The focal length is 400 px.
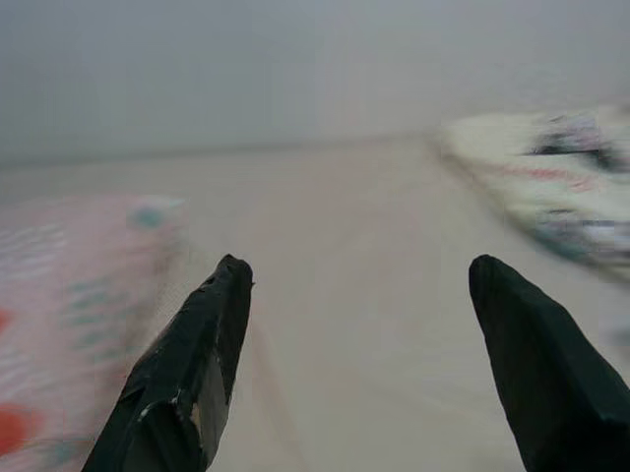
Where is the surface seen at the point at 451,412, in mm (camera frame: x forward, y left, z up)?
(449, -148, -201)

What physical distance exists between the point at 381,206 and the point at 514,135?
35.0 cm

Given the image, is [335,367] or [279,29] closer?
[335,367]

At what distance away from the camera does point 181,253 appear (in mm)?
669

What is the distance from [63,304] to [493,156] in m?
0.778

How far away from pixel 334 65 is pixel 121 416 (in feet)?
2.975

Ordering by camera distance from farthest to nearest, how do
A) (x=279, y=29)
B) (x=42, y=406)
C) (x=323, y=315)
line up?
(x=279, y=29) → (x=323, y=315) → (x=42, y=406)

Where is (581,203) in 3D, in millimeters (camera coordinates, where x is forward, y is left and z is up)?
(668, -438, 52)

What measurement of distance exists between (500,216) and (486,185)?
8.6 cm

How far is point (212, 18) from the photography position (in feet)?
2.646

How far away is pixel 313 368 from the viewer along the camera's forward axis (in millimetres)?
496

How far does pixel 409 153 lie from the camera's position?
0.927 meters

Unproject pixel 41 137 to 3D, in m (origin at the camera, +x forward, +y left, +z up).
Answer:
(0.871, 0.606, 0.212)

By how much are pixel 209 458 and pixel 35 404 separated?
35.1cm

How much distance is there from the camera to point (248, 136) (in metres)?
0.934

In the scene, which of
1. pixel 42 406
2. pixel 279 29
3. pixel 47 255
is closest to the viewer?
pixel 42 406

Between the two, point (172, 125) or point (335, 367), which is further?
point (172, 125)

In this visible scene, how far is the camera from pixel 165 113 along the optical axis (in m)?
0.880

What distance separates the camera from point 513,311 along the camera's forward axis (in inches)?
3.29

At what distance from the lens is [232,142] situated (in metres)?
0.936

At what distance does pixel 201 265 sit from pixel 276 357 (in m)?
0.218

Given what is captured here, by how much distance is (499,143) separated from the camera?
851 millimetres

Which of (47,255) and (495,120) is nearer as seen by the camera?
(47,255)
